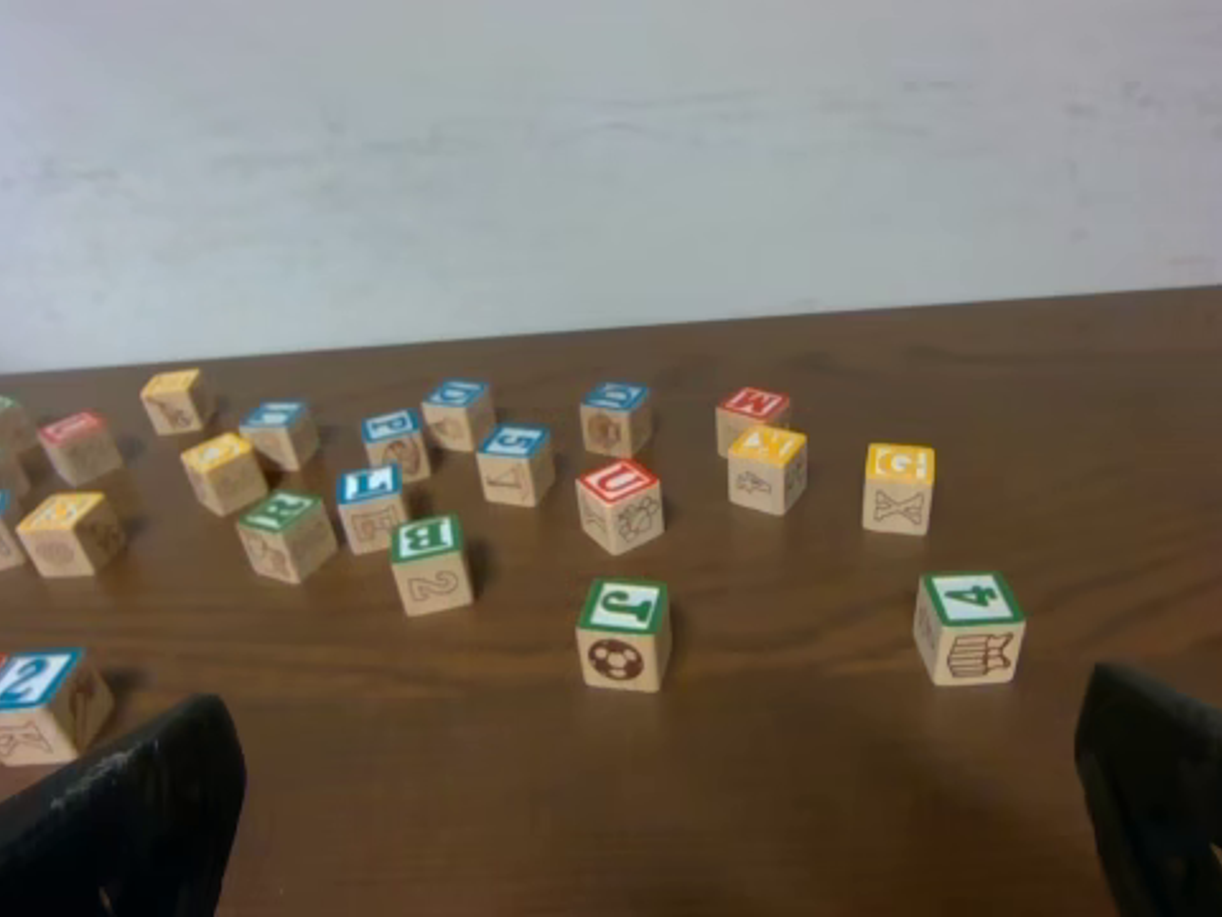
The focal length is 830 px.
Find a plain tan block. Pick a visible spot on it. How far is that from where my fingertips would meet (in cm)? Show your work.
Where the fingertips would meet: at (636, 758), depth ≈ 9.5 cm
Plain tan block: at (72, 533), depth ≈ 39.6 cm
Forward = object depth - fingertip depth = 39.6 - 9.5 = 30.1 cm
Right of the fingertips ≈ -27.3 cm
Down from the fingertips ≈ 0.3 cm
Total distance = sqrt(forward^2 + right^2 + down^2) = sqrt(30.1^2 + (-27.3)^2 + 0.3^2) = 40.6 cm
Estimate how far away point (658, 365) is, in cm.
56.2
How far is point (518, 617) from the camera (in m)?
0.358
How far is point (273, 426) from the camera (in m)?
0.464
